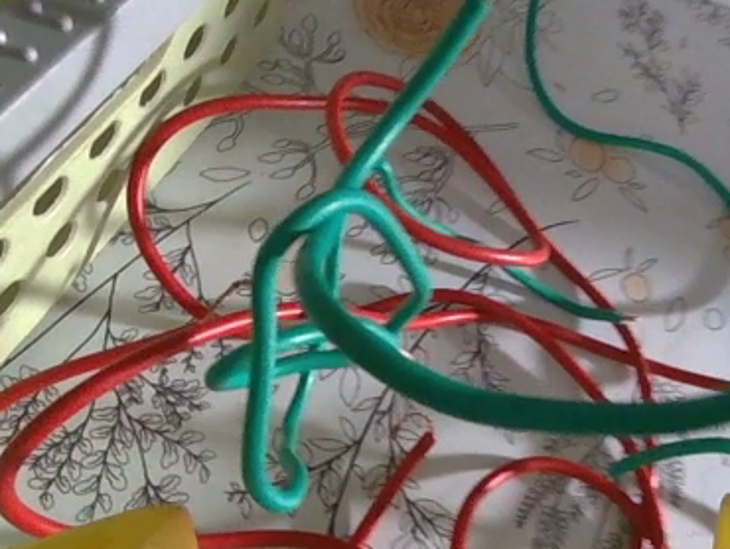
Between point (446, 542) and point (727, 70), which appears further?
point (727, 70)

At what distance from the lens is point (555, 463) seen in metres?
0.167

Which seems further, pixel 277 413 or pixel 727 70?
pixel 727 70

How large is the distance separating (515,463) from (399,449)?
0.026 metres

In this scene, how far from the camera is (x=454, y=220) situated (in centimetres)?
19.5

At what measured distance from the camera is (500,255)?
18.6 centimetres

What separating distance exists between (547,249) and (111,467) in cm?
11.2

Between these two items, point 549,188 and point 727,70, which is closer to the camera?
point 549,188

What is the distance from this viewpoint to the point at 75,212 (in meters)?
0.149

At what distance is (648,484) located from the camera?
0.166m

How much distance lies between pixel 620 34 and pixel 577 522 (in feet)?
0.507

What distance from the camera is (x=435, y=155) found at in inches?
8.00

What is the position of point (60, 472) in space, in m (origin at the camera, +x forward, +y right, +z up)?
(0.154, -0.058, -0.038)

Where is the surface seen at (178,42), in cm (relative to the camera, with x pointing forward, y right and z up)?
(14.9, -3.5, 4.4)

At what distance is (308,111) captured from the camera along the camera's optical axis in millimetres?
203

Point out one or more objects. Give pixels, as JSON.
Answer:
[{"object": "red cable", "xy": [137, 222]}, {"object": "green cable", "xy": [592, 415]}]

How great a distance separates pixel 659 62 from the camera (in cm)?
23.6

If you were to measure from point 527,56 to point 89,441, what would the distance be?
15.7cm
